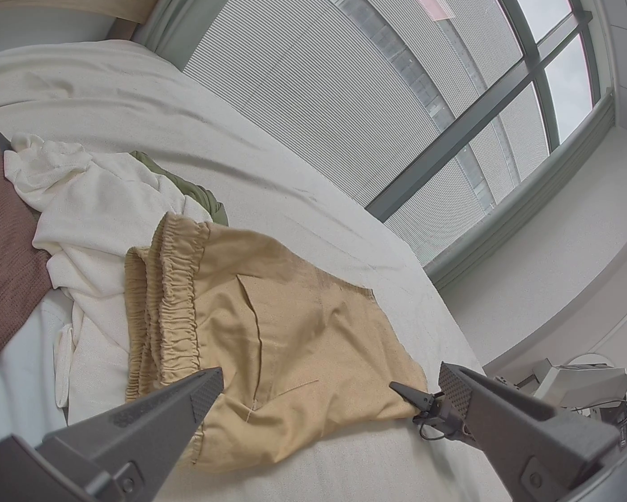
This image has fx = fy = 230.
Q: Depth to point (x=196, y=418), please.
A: Approx. 6.5 centimetres
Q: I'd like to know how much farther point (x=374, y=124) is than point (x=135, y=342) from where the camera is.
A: Approx. 102.7 centimetres
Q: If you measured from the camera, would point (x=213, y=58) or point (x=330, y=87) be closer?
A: Point (x=213, y=58)
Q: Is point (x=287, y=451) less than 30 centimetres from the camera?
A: Yes
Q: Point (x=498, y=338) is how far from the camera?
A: Approx. 144.4 centimetres
